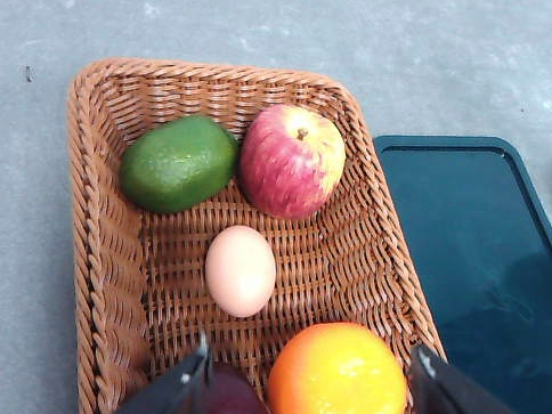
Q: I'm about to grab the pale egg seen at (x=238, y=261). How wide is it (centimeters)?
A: ~4.3 centimeters
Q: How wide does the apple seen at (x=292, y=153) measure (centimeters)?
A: ~6.6 centimeters
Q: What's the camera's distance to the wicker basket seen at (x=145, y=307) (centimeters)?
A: ~32.5 centimeters
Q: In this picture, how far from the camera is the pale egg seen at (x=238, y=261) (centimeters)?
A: ~31.6 centimeters
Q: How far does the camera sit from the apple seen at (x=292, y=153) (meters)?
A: ~0.327 meters
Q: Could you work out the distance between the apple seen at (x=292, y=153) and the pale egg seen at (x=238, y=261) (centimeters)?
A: ~7.6 centimeters
